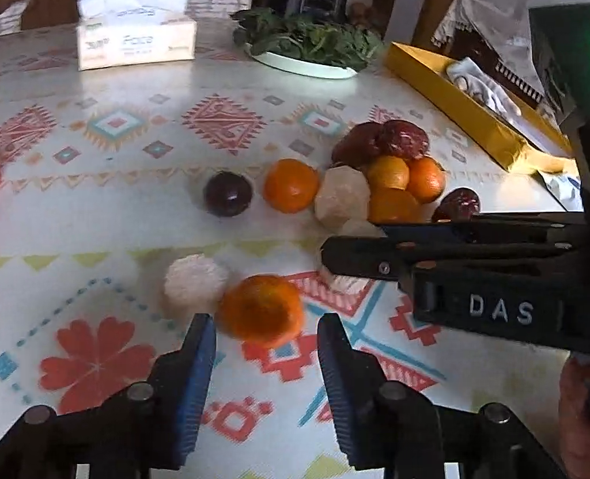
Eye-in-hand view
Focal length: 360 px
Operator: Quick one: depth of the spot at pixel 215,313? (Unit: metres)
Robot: about 0.153m
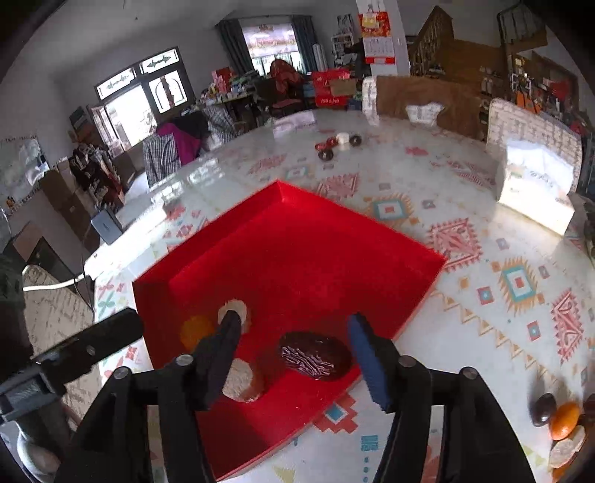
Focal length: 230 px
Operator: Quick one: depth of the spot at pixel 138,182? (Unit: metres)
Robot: about 2.905m
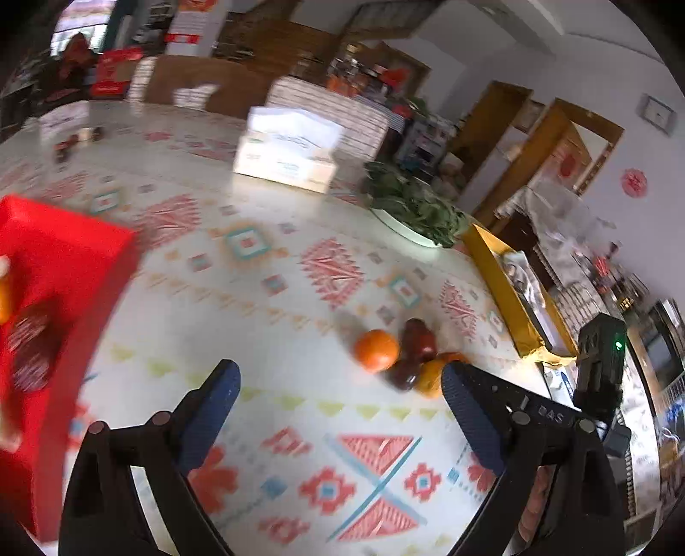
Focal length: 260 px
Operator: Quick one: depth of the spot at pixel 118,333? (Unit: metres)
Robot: about 0.133m
